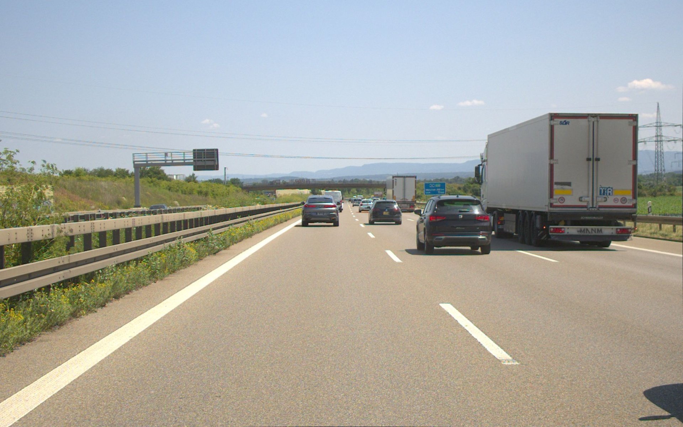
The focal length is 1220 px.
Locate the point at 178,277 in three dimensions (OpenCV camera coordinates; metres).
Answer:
(-3.05, 1.27, 23.10)

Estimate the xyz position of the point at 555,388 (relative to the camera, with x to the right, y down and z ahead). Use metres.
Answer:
(1.75, 1.44, 9.88)

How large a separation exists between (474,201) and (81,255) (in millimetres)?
16350

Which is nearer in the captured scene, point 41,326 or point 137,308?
point 41,326

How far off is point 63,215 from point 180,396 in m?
7.44

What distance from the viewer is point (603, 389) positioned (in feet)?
32.5

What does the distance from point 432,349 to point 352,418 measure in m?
3.98

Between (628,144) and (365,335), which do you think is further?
(628,144)

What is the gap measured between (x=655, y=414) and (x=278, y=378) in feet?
10.7

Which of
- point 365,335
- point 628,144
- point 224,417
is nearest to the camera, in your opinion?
point 224,417

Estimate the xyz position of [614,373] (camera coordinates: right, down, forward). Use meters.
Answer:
(2.42, 1.43, 10.72)

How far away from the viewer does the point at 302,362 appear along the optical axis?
11.3 meters

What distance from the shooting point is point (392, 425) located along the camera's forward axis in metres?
8.37

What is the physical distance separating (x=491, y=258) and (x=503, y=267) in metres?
3.37

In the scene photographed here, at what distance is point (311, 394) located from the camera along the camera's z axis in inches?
379

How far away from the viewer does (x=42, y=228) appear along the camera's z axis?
1598 centimetres

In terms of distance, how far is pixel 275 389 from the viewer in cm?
982

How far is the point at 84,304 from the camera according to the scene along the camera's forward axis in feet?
50.4

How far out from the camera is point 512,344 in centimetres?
1276

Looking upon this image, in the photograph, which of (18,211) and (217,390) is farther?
(18,211)

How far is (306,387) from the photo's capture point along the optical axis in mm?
9853

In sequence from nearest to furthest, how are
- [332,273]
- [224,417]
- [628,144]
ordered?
1. [224,417]
2. [332,273]
3. [628,144]

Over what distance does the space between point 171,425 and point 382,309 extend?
878 cm
